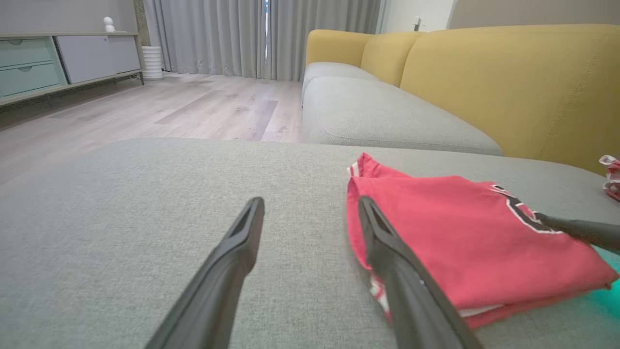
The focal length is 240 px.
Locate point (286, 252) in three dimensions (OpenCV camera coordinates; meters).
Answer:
(-0.020, 0.059, 0.206)

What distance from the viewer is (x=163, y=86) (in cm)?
248.7

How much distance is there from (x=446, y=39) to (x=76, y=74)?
243.5 cm

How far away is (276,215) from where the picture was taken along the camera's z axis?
0.24 metres

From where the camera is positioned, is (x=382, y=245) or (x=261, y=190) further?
(x=261, y=190)

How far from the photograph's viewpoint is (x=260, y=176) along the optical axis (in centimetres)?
30.8

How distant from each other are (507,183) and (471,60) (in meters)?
0.80

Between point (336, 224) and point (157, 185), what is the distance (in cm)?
21.7

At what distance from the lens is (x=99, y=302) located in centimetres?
15.9

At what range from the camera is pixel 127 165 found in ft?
1.06

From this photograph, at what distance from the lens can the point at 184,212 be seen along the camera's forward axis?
0.24 m

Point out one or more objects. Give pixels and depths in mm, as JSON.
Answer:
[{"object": "yellow backrest", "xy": [509, 82], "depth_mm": 706}, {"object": "garment", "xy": [460, 233], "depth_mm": 200}, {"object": "low cabinet", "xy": [58, 58], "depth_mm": 1500}]

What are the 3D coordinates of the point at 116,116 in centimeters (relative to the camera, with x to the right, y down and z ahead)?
(-133.9, -47.3, 158.6)

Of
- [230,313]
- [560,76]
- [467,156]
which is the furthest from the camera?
[560,76]

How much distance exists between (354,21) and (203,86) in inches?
83.78

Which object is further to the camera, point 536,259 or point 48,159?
point 48,159

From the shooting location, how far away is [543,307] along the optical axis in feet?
0.59

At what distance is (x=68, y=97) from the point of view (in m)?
1.87
